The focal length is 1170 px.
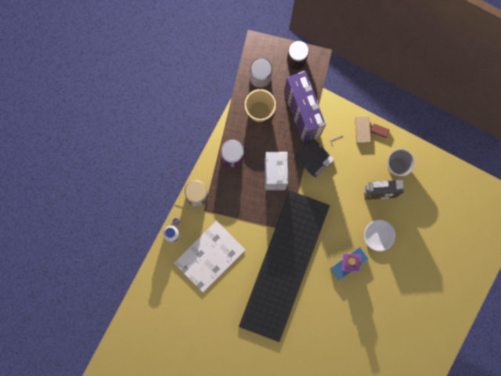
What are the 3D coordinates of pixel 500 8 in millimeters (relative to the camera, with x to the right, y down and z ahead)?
(960, -690, 4509)

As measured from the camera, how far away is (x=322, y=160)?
3.50 metres

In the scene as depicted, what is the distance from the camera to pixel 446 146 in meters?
4.45

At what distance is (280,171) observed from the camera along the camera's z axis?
335.7 cm

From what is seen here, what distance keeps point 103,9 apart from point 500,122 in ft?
5.09

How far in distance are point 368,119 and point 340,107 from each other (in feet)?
0.31

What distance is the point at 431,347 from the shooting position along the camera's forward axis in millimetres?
3477

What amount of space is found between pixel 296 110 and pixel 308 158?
0.560ft

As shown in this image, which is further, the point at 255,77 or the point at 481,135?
the point at 481,135

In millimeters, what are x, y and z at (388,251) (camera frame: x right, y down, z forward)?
(412, 190, 3506)

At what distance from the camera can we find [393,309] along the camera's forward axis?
348.8 centimetres

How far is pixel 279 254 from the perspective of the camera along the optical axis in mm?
3482

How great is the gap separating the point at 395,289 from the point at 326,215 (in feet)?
0.99

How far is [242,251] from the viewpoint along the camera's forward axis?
3488mm

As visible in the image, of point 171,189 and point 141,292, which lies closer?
point 141,292

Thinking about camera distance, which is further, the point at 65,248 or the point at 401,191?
the point at 65,248

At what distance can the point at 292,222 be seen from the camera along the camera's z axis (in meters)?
3.49
